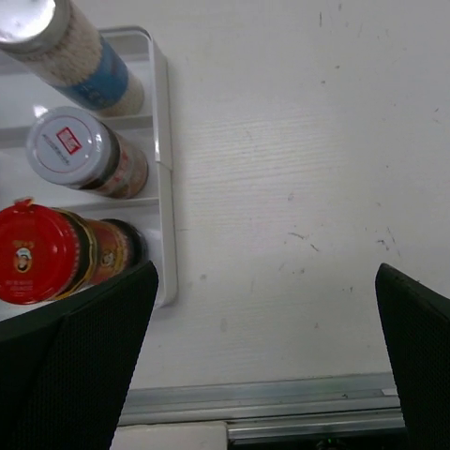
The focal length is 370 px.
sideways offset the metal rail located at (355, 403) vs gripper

Right by 8.3 centimeters

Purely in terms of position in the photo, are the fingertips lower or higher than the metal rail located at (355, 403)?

Higher

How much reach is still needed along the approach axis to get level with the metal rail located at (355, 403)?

1.7 centimeters

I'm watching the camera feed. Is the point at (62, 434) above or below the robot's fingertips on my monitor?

Below

